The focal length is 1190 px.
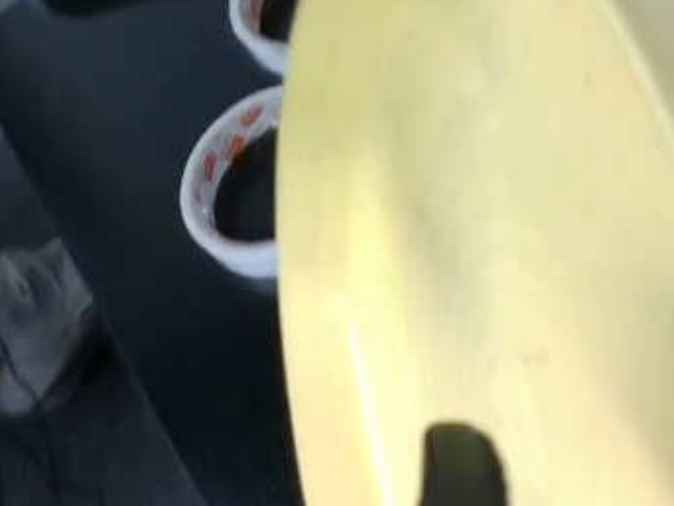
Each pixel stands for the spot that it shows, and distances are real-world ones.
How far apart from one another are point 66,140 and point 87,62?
4.9 cm

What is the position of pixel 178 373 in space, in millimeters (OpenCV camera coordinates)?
(-70, 53, 527)

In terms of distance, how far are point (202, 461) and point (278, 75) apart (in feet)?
0.62

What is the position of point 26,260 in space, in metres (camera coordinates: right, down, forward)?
(-0.433, 0.011, 1.665)

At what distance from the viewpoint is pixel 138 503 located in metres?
1.50

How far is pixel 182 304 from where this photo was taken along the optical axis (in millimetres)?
542

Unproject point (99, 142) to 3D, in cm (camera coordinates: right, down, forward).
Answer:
(-12.3, -5.7, 61.2)

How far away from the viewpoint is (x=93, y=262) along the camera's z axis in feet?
1.90

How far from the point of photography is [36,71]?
2.169 feet

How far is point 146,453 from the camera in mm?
1527

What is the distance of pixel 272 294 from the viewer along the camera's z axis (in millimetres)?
520

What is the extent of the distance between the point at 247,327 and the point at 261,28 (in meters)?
0.16

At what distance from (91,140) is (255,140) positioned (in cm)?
10.7

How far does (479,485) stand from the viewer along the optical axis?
0.329 feet

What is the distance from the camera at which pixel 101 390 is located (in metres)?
1.60

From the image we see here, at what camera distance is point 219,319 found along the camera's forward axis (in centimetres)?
52.9
